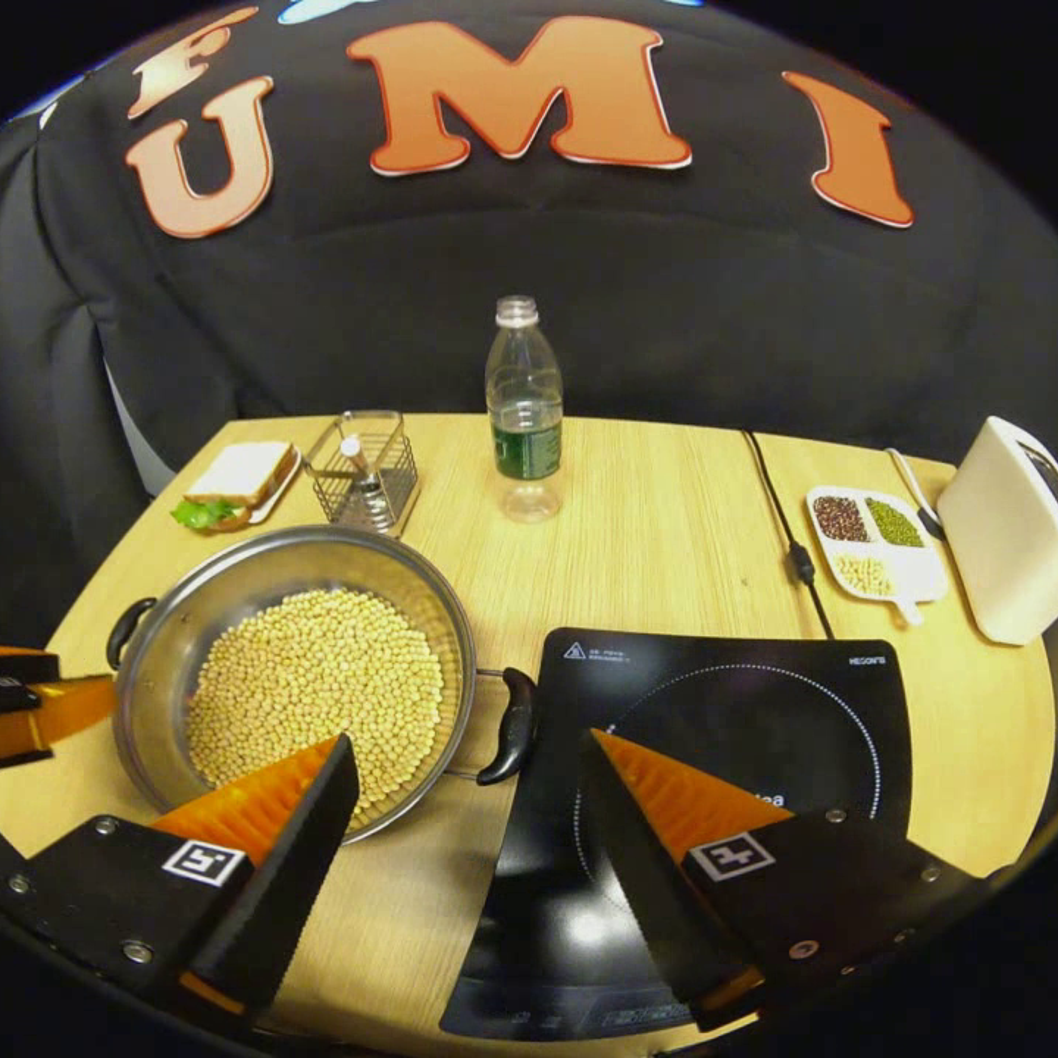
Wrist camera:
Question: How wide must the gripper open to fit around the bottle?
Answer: Roughly 5.8 cm.

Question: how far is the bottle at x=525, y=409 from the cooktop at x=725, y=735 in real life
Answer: ~30.4 cm

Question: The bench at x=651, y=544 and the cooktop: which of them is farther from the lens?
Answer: The bench.

